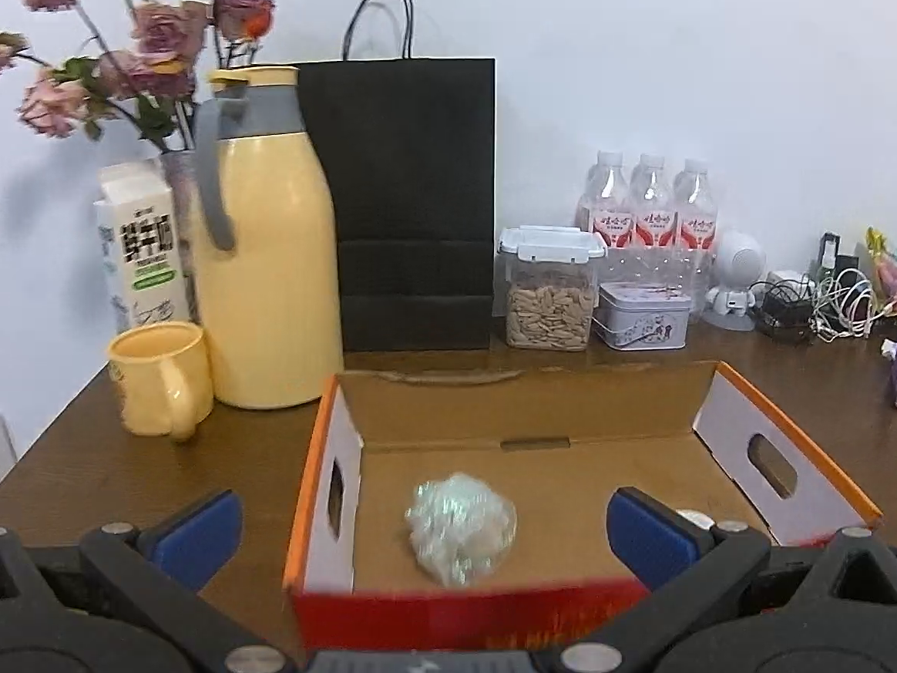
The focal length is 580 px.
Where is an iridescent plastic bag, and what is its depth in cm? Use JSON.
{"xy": [461, 523], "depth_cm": 30.9}
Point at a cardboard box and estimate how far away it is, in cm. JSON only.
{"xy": [555, 439], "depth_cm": 46.4}
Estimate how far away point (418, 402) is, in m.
0.44
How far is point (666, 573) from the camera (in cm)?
10.5
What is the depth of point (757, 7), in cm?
60.2
